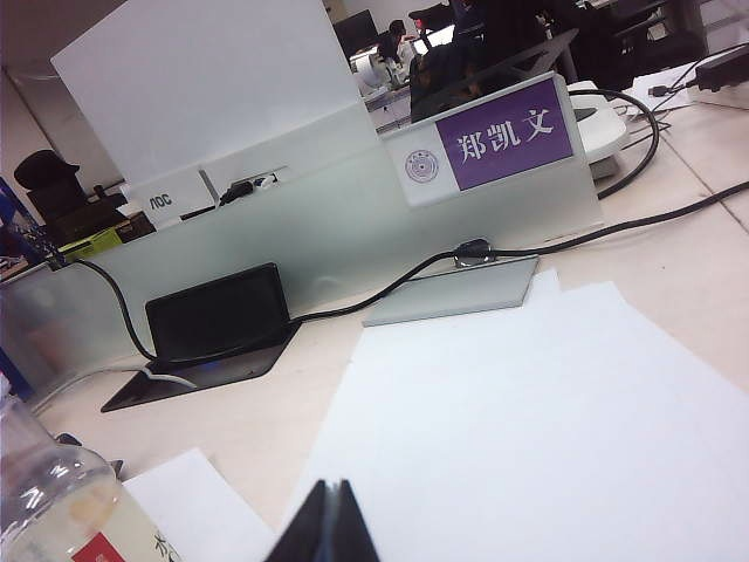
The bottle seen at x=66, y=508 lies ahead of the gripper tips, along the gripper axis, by 0.09 m.
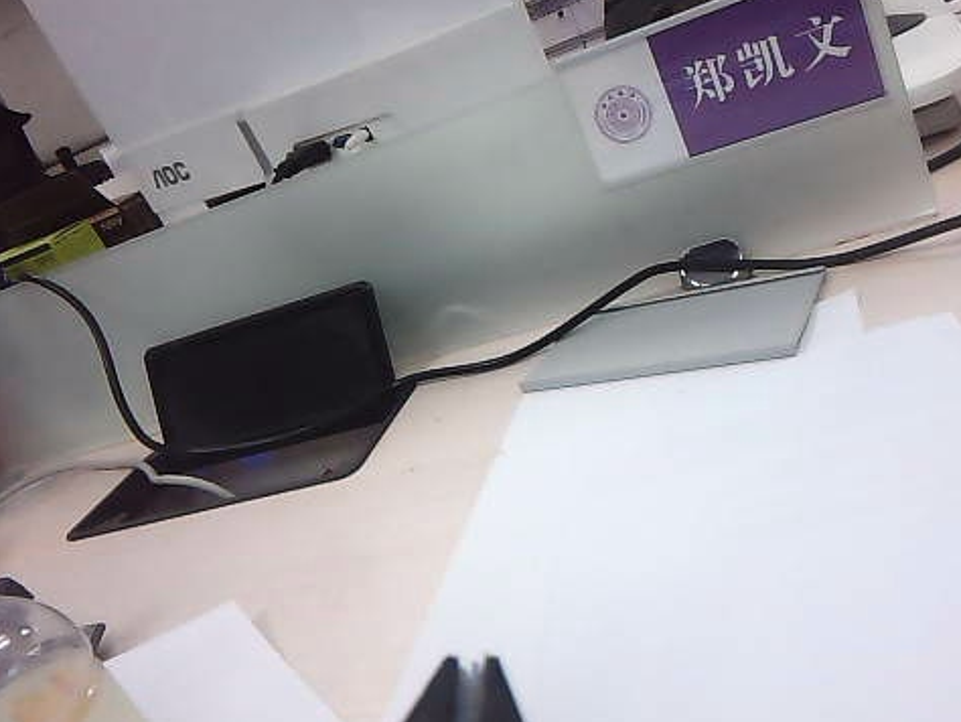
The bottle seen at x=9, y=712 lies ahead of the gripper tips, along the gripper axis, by 0.09 m.
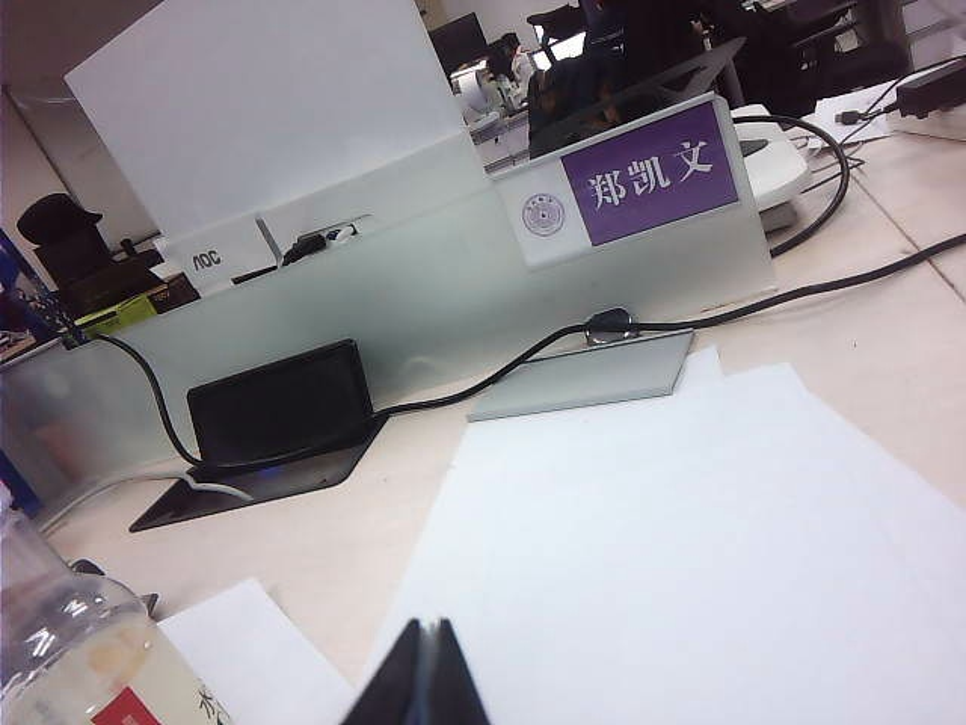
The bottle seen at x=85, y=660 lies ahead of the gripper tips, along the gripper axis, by 0.09 m.
